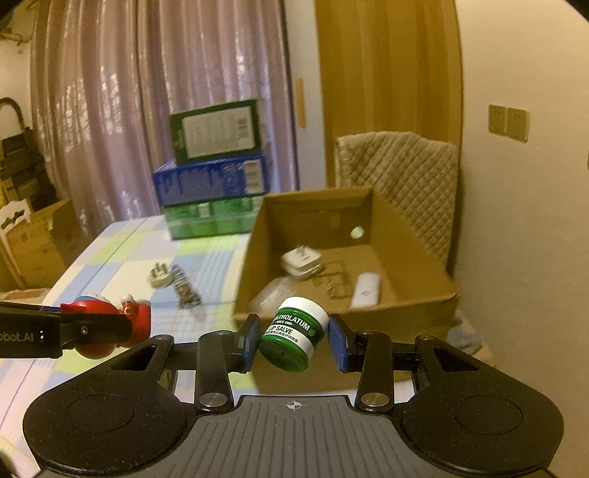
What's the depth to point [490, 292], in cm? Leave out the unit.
74.9
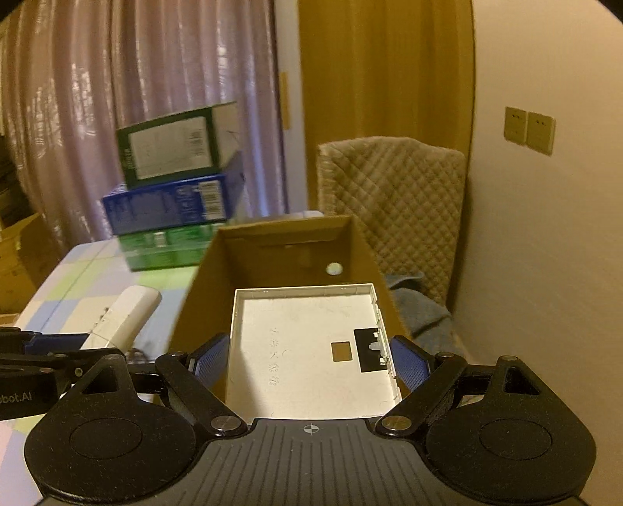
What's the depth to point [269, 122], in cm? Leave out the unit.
134.9
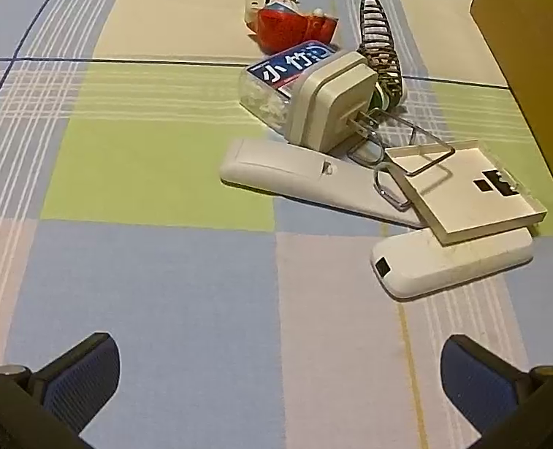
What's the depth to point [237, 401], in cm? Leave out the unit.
26.5
